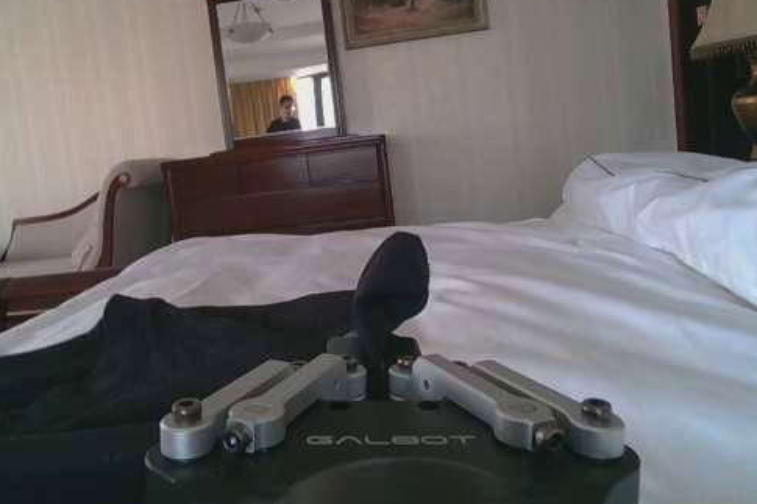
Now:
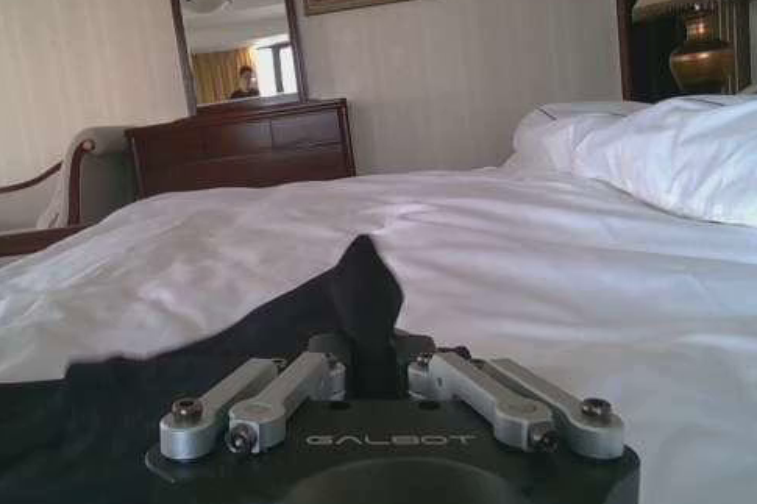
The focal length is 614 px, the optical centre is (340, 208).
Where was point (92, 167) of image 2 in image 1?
[128, 200]
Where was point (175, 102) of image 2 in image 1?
[213, 135]
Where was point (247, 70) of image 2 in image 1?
[287, 100]
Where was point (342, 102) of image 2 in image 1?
[381, 138]
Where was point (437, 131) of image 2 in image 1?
[479, 169]
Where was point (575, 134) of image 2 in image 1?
[636, 197]
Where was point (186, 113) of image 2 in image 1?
[223, 146]
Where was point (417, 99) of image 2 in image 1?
[458, 135]
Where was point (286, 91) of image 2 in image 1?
[325, 123]
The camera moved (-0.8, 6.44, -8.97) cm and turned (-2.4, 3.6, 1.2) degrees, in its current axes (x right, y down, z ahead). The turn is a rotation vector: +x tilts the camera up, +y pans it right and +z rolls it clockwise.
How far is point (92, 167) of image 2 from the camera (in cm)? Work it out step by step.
Match in image 1: (128, 200)
Lens distortion: small
With the camera's turn undone = (128, 200) rotated by (2.4, -3.6, -1.2) degrees = (83, 179)
Shift in y = 179 - 167 = 12 px
Pixels from centre = 179 - 208 = -29 px
Depth = (focal length × move down - pixels from centre × move ahead) / shift = (614 × 6.44 - (-29) × (-8.97)) / 12 = (3954.16 - 260.13) / 12 = 3694.03 / 12 = 307.8 cm
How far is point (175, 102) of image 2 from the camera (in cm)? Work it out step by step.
Match in image 1: (213, 135)
Lens distortion: small
With the camera's turn undone = (213, 135) rotated by (2.4, -3.6, -1.2) degrees = (169, 111)
Shift in y = 111 - 102 = 9 px, too small to triangulate
Estimated depth ≈ 362.5 cm
